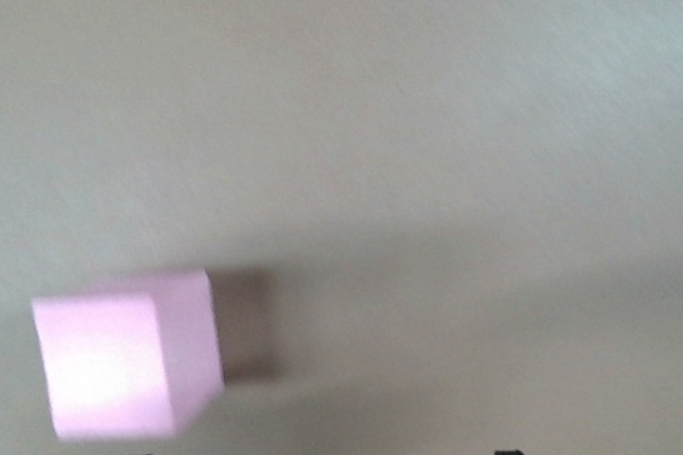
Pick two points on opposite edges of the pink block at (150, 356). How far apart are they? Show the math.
Real size ≈ 7.9 cm
Edges: (46, 372), (216, 347)
Size in pixels = √((216 − 46)² + (372 − 347)²) = 172 px
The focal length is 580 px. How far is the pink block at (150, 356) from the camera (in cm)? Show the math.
Depth = focal length × real size ÷ size in pixels = 580 × 7.9 ÷ 172 = 26.6 cm
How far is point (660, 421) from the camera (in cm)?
28.5
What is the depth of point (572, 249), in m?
0.278
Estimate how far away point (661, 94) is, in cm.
26.1
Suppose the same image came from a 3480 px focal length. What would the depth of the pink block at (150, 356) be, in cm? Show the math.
Depth = focal length × real size ÷ size in pixels = 3480 × 7.9 ÷ 172 = 159.8 cm
